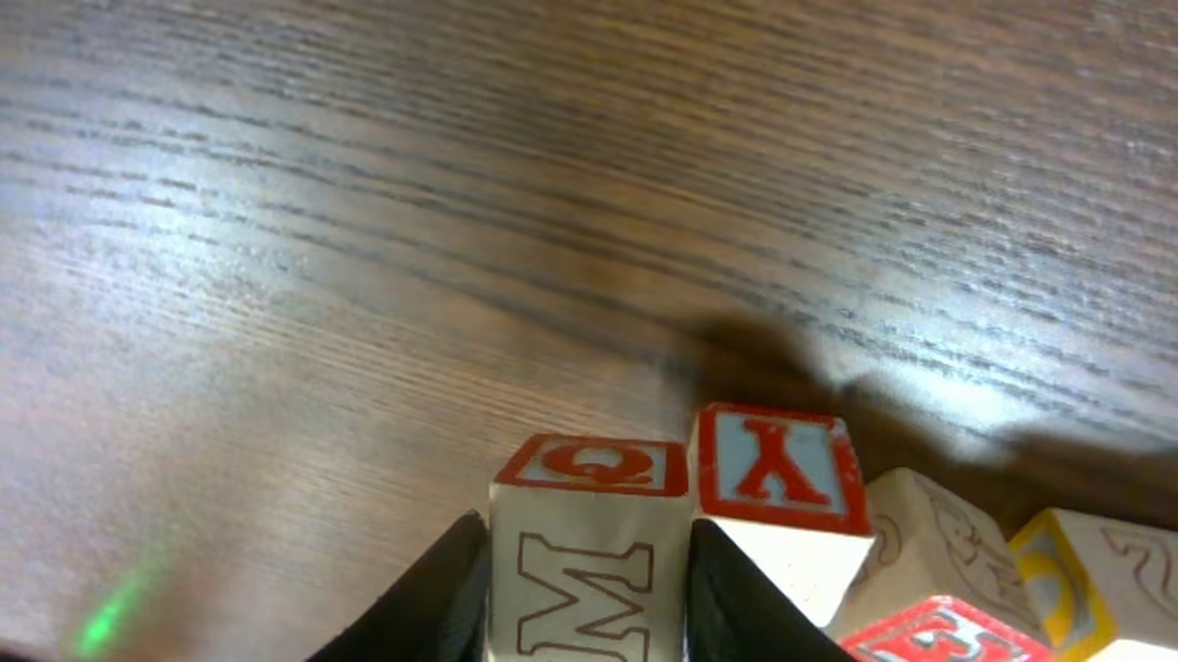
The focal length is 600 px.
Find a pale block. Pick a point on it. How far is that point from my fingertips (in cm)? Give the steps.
Where the fingertips would meet: at (582, 548), depth: about 9.5 cm
Pale block: at (775, 466), depth: about 11.2 cm
Ahead = object depth - fingertip depth = 11.2 - 9.5 = 1.7 cm
Right of the fingertips: about 3.6 cm
Down from the fingertips: about -0.9 cm
Total distance = sqrt(ahead^2 + right^2 + down^2) = sqrt(1.7^2 + 3.6^2 + (-0.9)^2) = 4.1 cm
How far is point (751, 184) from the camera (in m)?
0.098
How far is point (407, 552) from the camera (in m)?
0.184
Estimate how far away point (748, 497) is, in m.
0.106
